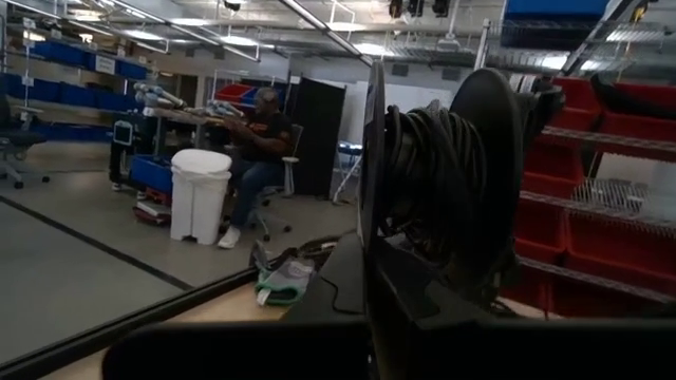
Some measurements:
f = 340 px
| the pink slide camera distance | Pink slide not visible. |
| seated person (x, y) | (254,143) |
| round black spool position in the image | (464,168) |
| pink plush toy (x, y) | Not in this picture. |
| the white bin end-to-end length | 0.73m. |
